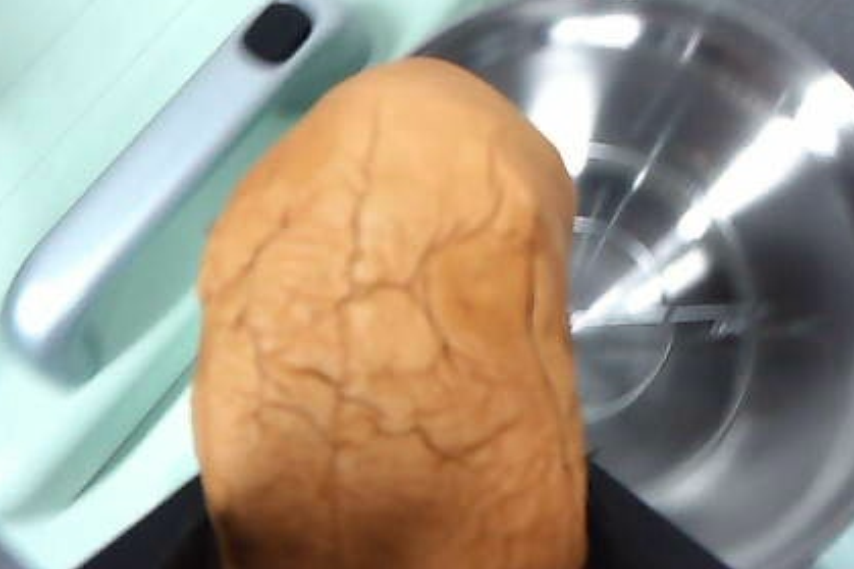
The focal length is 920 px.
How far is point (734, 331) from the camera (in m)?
0.27
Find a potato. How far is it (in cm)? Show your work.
Location: (392, 459)
Endpoints: (197, 422), (577, 405)
Size in the image = √((577 - 197)² + (422 - 405)²) = 380 px
Actual size ≈ 4.3 cm
Depth = focal length × actual size / size in the image = 920 × 4.3 / 380 = 10.4 cm
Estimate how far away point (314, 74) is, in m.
0.27
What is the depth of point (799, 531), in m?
0.22
